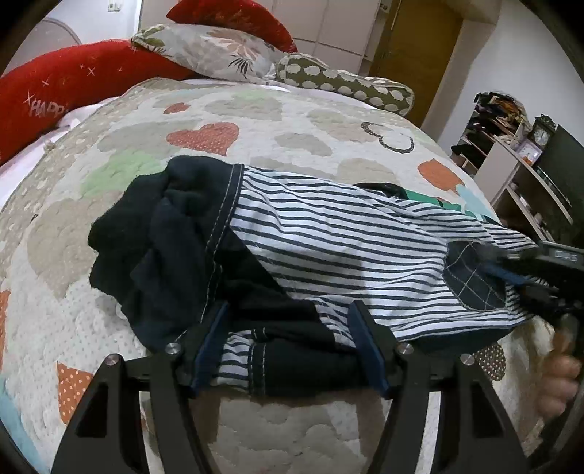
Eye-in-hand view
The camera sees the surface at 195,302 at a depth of 9.4 cm.
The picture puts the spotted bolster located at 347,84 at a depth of 47.9 cm.
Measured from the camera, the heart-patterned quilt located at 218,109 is 28.2 cm away.
